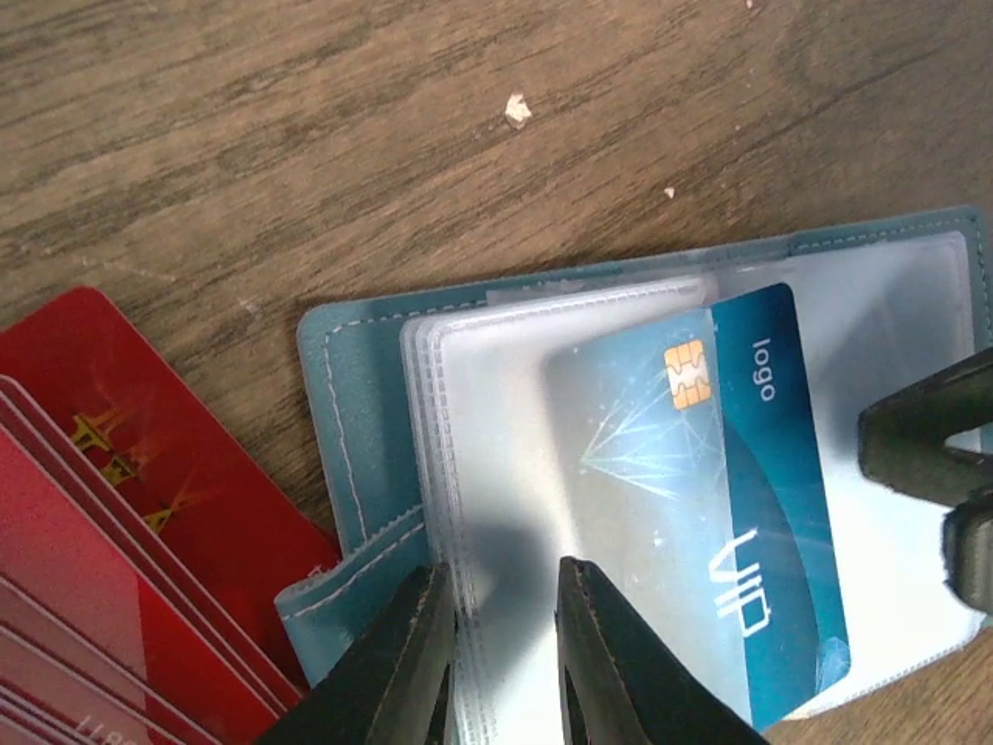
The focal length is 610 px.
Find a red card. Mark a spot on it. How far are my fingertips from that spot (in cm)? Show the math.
Where the fingertips would meet: at (506, 599), depth: about 9.5 cm
Red card: at (78, 356), depth: about 8.1 cm
Forward = object depth - fingertip depth = 8.1 - 9.5 = -1.4 cm
Right of the fingertips: about -5.8 cm
Down from the fingertips: about -3.8 cm
Straight-line distance = sqrt(forward^2 + right^2 + down^2) = sqrt((-1.4)^2 + (-5.8)^2 + (-3.8)^2) = 7.1 cm
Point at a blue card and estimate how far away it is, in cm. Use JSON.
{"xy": [680, 412], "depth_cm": 10.6}
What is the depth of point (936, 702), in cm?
16.4
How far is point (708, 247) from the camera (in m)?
0.123
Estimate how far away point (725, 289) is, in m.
0.110
